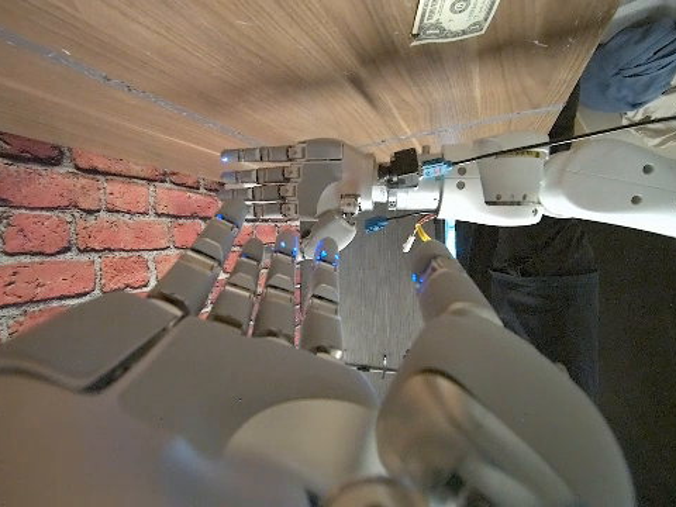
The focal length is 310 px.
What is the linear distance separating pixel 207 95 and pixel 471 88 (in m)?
0.330

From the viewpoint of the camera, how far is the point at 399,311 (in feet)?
6.766

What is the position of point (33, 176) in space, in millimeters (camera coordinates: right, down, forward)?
(-481, -112, 461)

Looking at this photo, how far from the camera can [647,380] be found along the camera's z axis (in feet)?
5.154

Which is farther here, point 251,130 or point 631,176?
point 251,130

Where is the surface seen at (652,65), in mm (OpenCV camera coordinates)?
(1005, -556, 1108)

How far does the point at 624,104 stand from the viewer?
1.236 metres

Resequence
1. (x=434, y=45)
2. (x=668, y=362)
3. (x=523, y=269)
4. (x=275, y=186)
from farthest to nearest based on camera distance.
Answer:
(x=668, y=362), (x=523, y=269), (x=275, y=186), (x=434, y=45)

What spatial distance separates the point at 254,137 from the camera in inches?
20.77

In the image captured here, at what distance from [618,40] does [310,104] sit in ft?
4.226

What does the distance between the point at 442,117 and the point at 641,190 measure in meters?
0.272

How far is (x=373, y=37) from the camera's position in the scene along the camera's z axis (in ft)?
0.996

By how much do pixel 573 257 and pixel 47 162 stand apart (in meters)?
1.363

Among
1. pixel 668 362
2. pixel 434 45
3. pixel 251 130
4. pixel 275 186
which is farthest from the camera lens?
pixel 668 362

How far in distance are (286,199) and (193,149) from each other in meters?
0.301

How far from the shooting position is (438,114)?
19.38 inches

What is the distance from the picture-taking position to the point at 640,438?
1.587 meters

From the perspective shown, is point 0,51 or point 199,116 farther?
point 199,116

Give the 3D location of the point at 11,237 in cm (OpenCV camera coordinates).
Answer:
(-49.0, -2.2, 43.4)

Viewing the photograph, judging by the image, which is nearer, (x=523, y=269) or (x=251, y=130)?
(x=251, y=130)

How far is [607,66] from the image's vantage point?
1.179m

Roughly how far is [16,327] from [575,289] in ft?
4.551

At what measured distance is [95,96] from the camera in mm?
363
